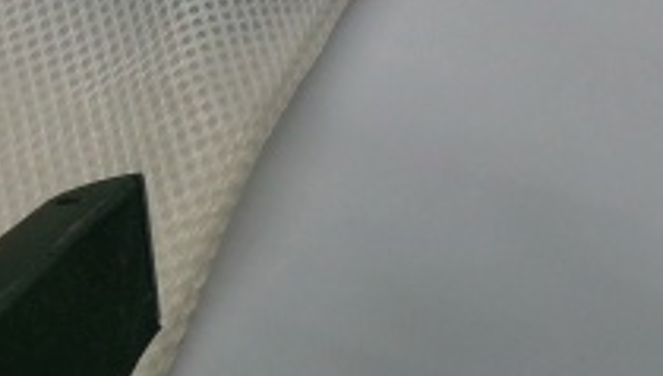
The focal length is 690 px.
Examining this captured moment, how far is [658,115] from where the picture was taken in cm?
20.7

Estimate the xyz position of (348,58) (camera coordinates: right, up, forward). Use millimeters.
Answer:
(6, 40, 209)

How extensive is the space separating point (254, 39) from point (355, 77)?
3.9 centimetres

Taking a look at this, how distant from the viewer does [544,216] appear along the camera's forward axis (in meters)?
0.180

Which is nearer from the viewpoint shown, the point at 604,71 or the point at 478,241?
the point at 478,241

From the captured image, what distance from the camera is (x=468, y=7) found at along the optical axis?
0.755 feet

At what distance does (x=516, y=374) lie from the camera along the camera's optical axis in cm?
15.4

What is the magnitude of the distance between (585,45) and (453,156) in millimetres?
74

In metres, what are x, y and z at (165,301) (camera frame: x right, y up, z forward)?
(-0.034, -0.024, 0.149)

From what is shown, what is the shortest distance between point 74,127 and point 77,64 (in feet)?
0.057

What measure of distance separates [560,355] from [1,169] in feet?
0.453

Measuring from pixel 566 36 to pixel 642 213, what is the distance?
2.88 inches

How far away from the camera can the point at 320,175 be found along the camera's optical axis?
0.600 ft

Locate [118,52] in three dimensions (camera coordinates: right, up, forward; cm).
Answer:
(-5.3, 3.4, 17.7)

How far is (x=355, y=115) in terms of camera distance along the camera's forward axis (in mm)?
196

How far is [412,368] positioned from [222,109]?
2.98 inches

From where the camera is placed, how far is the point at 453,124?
0.646 ft

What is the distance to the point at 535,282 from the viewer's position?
168 millimetres

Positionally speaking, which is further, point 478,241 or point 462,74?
point 462,74

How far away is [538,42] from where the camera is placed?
22.2 centimetres
